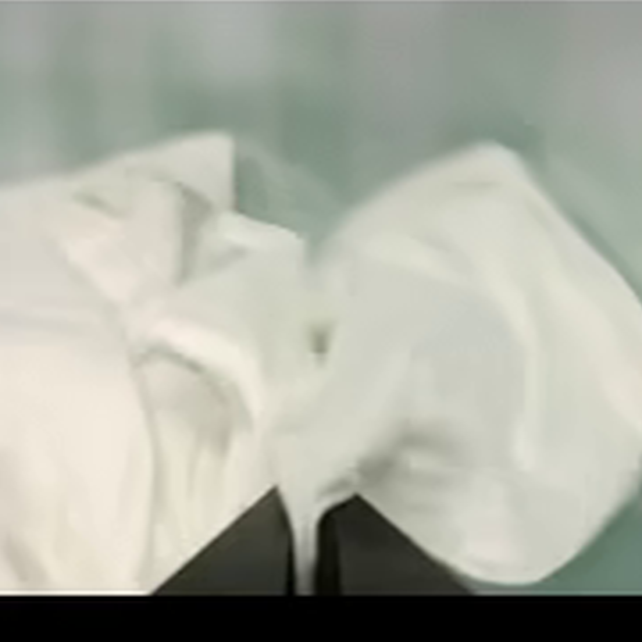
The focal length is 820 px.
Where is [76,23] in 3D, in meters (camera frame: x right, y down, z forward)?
(-0.117, -0.143, 0.394)

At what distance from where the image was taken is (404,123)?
0.29m

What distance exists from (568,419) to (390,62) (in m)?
0.14

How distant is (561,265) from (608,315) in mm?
20

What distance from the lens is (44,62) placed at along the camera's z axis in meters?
0.41

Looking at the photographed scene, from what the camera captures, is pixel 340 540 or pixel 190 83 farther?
pixel 190 83

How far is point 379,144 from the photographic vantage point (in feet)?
0.97

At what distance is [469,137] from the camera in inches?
11.01

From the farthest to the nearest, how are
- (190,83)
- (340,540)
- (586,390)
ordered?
(190,83) > (586,390) > (340,540)

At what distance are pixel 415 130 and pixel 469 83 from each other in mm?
25

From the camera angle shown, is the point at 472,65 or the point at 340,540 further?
the point at 472,65

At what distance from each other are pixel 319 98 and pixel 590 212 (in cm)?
11.9

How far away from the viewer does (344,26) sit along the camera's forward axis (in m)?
0.31

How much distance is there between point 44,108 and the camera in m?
0.41

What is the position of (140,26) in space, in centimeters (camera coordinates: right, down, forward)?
(-8.1, -13.3, 37.1)

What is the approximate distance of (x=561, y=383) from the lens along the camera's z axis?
0.25m

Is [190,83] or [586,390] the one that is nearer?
[586,390]

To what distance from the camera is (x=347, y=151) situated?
0.29 metres

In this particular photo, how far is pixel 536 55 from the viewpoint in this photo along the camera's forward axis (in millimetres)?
263

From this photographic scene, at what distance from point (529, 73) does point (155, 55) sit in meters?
0.18

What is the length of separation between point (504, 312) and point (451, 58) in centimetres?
9.3

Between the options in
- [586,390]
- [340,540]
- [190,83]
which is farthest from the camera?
[190,83]

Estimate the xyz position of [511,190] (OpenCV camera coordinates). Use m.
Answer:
(0.059, -0.040, 0.255)
